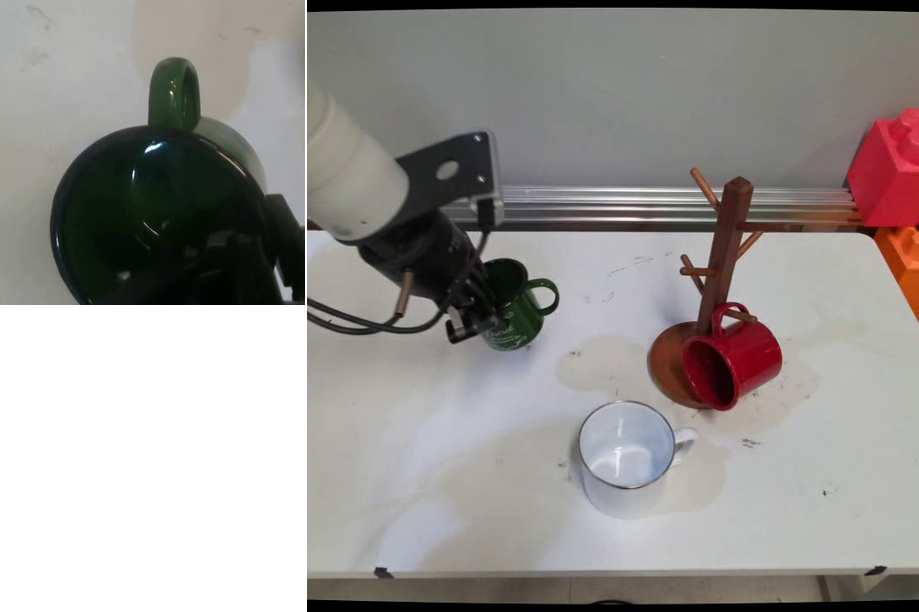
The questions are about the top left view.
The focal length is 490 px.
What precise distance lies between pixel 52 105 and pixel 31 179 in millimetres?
65

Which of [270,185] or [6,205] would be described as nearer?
[270,185]

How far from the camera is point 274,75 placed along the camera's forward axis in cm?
37.6

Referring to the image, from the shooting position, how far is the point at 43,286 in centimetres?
41.0

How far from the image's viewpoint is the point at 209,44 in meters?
0.388

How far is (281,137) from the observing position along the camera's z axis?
0.372m

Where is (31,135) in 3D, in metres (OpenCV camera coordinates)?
(-0.102, -0.014, 0.419)

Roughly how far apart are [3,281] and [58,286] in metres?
0.048

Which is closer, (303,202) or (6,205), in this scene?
(303,202)

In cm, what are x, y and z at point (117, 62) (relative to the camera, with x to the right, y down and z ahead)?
(-2.9, -7.4, 40.5)

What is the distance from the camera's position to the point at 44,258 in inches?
16.21

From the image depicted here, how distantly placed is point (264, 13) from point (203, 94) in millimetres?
80

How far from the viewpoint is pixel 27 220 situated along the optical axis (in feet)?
1.364

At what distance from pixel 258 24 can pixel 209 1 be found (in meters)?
0.044

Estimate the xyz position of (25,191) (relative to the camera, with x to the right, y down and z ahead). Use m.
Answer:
(-0.107, 0.033, 0.418)

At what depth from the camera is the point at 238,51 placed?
38.3 centimetres

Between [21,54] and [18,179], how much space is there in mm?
108

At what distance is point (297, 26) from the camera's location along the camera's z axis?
0.373 meters

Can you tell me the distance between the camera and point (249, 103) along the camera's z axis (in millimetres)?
379

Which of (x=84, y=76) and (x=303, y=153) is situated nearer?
(x=303, y=153)

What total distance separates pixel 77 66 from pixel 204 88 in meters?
0.109
